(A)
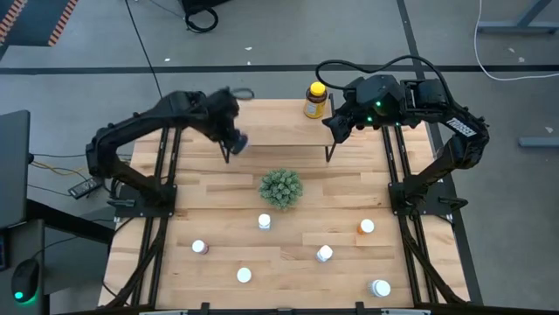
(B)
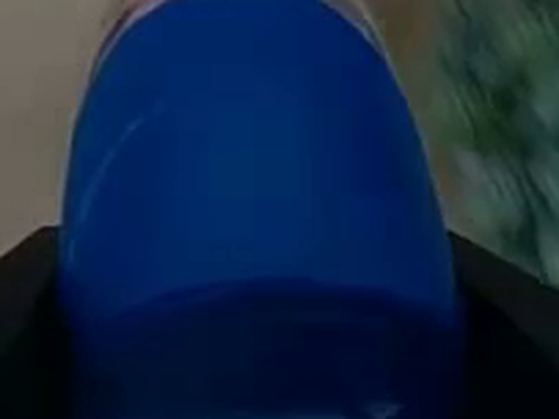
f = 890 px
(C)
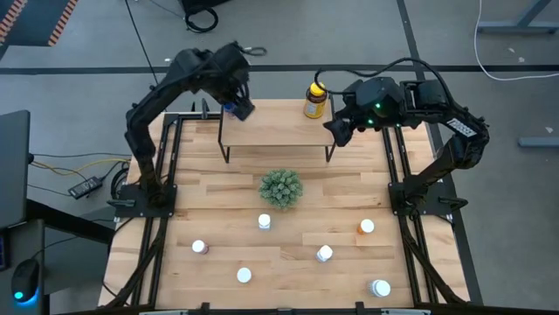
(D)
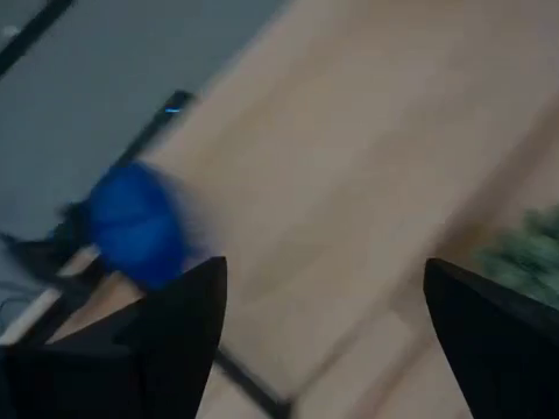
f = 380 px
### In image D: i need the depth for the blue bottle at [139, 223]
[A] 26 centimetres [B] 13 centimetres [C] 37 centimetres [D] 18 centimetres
D

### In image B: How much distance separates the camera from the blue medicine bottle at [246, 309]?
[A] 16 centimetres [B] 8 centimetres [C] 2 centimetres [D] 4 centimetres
B

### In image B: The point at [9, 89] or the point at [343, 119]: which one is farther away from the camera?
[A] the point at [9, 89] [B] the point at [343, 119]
A

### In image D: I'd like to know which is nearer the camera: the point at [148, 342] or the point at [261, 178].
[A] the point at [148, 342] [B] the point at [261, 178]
A

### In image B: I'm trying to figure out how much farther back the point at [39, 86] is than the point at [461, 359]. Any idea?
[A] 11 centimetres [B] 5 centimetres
A

